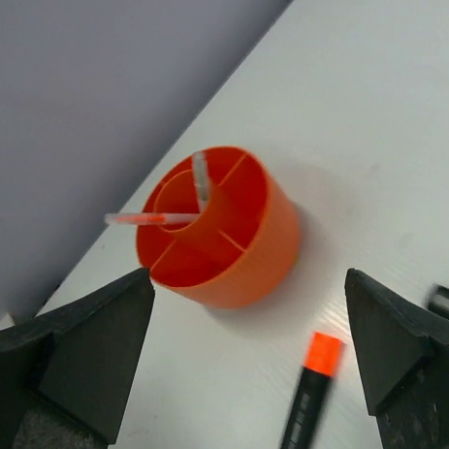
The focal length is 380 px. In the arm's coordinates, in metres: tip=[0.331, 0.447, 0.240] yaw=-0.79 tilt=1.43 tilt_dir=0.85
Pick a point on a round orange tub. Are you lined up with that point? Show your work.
Round orange tub: pixel (255, 261)
Spot straight below the gripper: (377, 373)
Offset right in the picture ≈ -0.069 m
Offset up in the picture ≈ 0.081 m
Picture right, in the arm's axes = (cos(yaw), sin(yaw)) = (cos(-0.79), sin(-0.79)) = (0.704, -0.710)
Picture up, in the arm's axes = (-sin(yaw), cos(yaw)) = (0.710, 0.704)
Move = offset right × picture right + offset up × picture up = -0.069 × (0.704, -0.710) + 0.081 × (0.710, 0.704) = (0.009, 0.106) m
Target = tip + move = (0.331, 0.447) + (0.009, 0.106) = (0.340, 0.553) m
Length of the move = √(0.009² + 0.106²) = 0.106 m
Lined up (within 0.02 m)? 0.106 ≥ 0.02, so no
